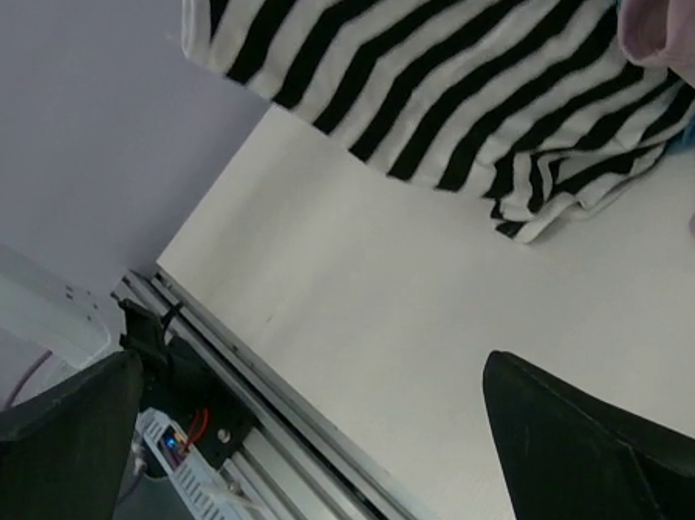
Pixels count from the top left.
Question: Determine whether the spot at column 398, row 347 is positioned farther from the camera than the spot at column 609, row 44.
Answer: Yes.

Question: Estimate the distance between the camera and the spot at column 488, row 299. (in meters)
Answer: ~0.545 meters.

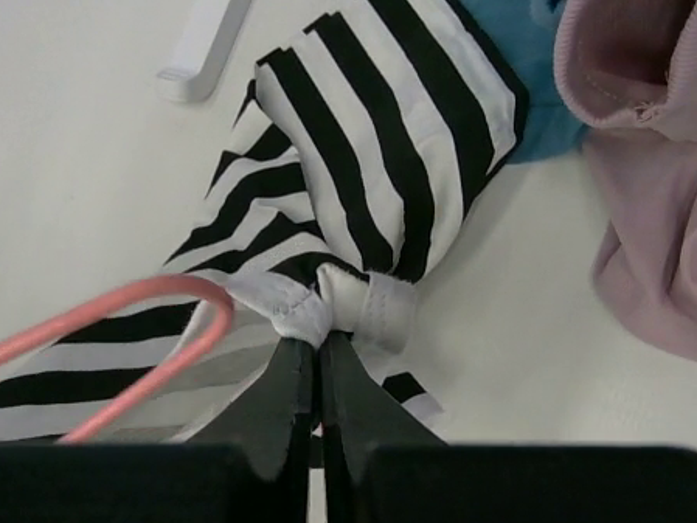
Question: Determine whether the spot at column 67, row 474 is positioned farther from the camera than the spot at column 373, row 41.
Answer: No.

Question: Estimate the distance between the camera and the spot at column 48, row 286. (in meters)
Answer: ~0.430 meters.

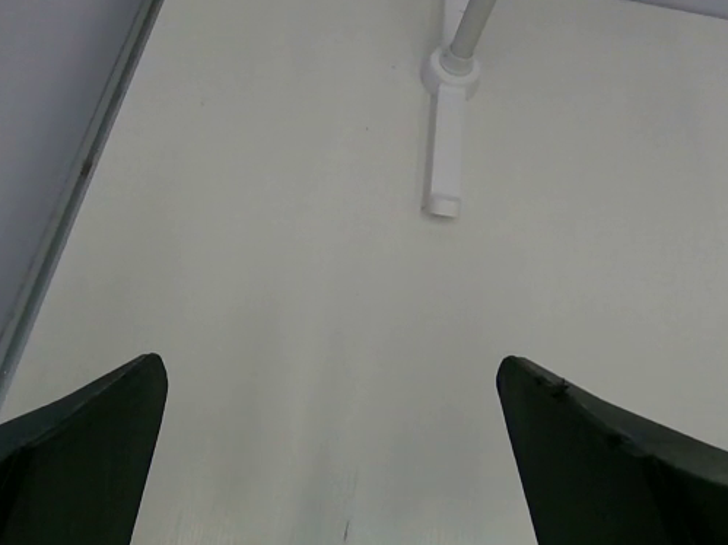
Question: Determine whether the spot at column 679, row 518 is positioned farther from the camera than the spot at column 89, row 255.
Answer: No.

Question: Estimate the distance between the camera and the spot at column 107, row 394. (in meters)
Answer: ~0.109 meters.

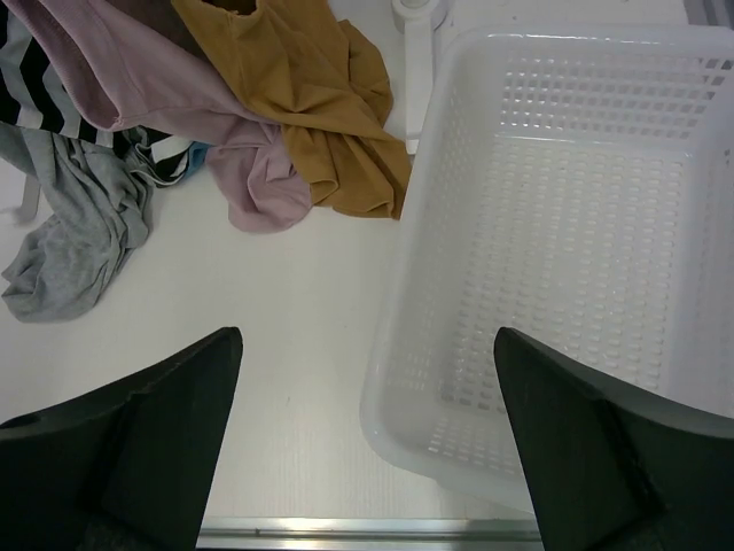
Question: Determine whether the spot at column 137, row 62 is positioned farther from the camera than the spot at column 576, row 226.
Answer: No.

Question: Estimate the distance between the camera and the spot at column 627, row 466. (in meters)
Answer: ~0.075 meters.

